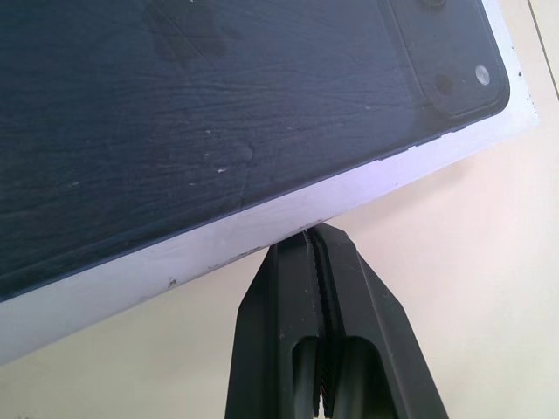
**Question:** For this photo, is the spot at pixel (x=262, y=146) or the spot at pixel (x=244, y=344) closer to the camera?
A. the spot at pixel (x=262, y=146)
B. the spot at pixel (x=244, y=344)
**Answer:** B.

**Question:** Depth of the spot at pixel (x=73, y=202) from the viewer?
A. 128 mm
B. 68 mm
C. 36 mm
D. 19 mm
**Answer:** B.

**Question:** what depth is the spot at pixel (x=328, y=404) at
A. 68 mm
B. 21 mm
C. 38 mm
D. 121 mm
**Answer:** A.

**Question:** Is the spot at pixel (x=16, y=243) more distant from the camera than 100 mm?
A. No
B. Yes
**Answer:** A.

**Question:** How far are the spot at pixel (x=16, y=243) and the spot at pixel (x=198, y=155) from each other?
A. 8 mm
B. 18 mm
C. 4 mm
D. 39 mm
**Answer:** D.

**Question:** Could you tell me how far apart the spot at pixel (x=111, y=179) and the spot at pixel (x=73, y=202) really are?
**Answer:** 8 mm

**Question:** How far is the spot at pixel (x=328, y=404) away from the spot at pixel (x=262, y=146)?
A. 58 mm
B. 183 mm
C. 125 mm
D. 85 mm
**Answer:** A.

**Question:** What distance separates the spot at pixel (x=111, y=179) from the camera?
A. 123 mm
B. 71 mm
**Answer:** B.

